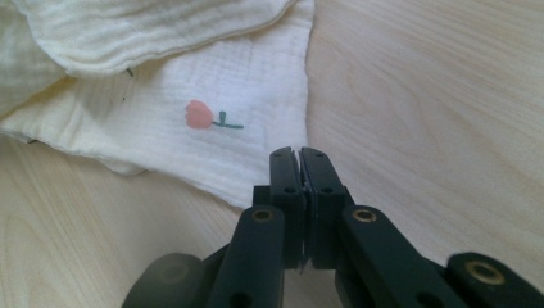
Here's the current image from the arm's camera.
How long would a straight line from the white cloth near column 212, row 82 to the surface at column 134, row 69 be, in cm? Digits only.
4.3
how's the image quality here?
a bit soft and grainy
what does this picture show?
a black gripper over a light wood-grain surface, next to a cream-white cloth with a flower print.
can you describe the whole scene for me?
a pale, crinkly cloth with a small pink flower printed on it lies partly folded on a light wood-grain surface. a black gripper with its jaws close together reaches in from the bottom, near the cloth's edge.
